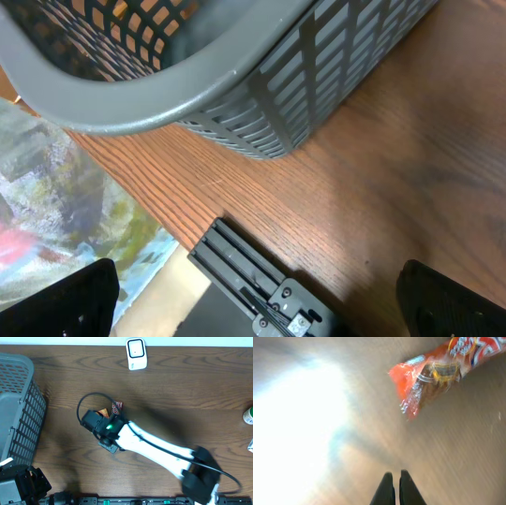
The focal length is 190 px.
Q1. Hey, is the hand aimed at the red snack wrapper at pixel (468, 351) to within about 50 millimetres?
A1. nope

